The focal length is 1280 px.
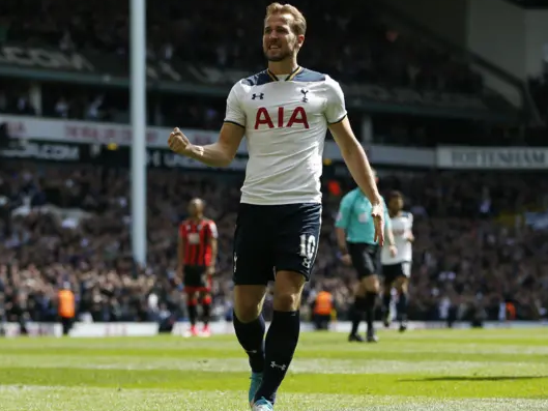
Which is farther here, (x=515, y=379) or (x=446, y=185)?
(x=446, y=185)

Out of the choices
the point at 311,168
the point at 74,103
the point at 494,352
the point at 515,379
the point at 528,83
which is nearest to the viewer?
the point at 311,168

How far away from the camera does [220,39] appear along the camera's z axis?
161 feet

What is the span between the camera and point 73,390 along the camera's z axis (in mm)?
10251

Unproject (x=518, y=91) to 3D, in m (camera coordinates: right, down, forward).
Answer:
(10.86, -5.06, 57.25)

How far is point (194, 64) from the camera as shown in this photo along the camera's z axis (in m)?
47.6

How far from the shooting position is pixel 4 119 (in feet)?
133

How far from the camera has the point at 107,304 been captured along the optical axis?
30607 millimetres

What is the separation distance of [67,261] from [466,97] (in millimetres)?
26198

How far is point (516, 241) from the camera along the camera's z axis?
4834 centimetres

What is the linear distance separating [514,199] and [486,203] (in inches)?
65.9

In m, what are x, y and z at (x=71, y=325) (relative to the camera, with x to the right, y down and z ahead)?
(-4.31, 2.56, 27.34)

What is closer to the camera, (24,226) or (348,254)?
(348,254)

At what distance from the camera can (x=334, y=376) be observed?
11.5 meters

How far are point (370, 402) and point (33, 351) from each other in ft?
32.5

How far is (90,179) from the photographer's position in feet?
134

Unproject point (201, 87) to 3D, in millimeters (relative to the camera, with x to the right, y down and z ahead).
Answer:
(-2656, -4325, 47029)

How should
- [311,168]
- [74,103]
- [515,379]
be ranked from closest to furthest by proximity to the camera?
[311,168]
[515,379]
[74,103]

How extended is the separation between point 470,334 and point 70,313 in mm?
8756

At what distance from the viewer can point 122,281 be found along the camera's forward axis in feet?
105

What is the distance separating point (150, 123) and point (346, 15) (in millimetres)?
12162

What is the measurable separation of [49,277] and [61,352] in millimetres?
13850

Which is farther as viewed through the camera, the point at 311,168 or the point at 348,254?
the point at 348,254
